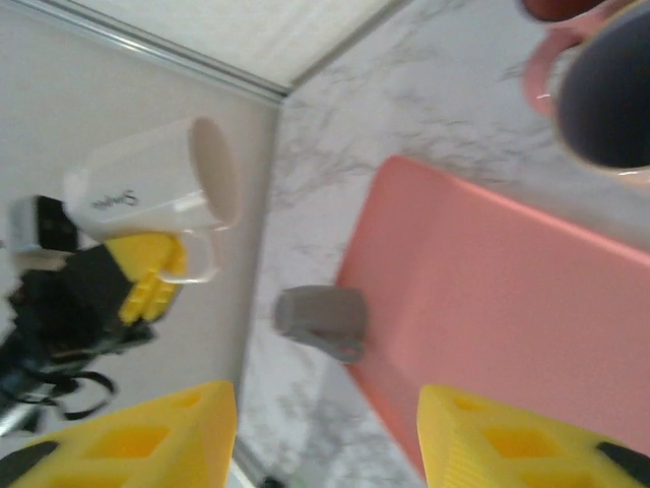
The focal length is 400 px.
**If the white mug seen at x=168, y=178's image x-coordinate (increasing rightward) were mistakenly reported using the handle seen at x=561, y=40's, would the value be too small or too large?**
too large

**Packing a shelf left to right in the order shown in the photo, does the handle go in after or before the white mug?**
after

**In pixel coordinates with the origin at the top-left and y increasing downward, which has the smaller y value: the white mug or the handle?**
the handle

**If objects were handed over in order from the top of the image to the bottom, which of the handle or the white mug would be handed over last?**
the white mug

